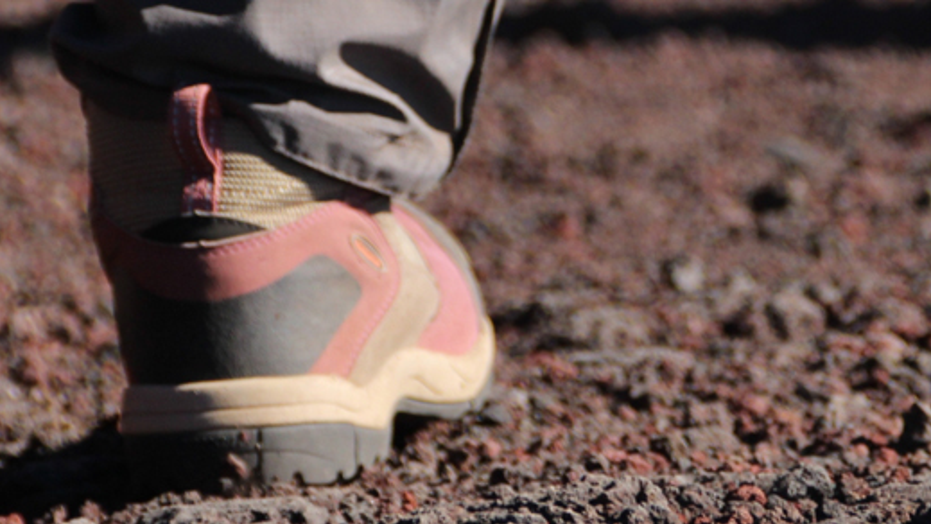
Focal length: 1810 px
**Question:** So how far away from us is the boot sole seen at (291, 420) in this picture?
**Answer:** roughly 72.6 cm

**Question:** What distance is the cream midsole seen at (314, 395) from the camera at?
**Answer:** roughly 73.2 cm

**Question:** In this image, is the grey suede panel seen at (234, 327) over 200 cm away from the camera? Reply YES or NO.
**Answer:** NO

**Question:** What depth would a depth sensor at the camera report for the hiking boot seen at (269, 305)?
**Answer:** roughly 72.7 cm

